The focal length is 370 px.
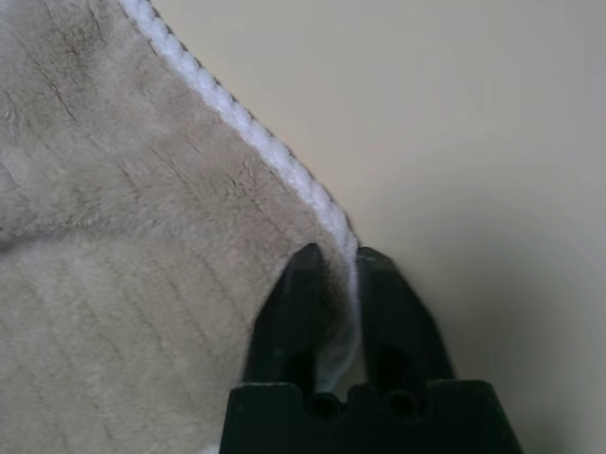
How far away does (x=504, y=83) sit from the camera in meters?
0.14

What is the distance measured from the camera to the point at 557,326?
12.4 cm

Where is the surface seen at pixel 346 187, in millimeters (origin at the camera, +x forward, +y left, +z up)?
(133, -17, 15)

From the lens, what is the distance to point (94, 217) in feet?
0.40

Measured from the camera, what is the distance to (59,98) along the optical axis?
13.1cm

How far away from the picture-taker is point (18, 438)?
114mm

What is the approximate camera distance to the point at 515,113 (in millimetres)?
138

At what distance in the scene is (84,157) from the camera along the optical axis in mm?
127

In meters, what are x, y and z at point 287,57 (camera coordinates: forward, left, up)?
(0.144, 0.004, 0.067)

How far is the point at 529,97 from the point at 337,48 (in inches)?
2.96

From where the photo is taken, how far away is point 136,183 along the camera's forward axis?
0.12 m

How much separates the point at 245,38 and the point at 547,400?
0.17m

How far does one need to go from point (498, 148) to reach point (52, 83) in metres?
0.16

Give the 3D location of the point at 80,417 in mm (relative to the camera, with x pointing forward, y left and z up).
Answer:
(112, 66, -57)

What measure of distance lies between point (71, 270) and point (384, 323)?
0.329 feet

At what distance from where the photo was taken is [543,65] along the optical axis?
0.14m

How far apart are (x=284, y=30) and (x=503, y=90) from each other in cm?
8.7

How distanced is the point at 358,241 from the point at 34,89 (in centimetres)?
12.6
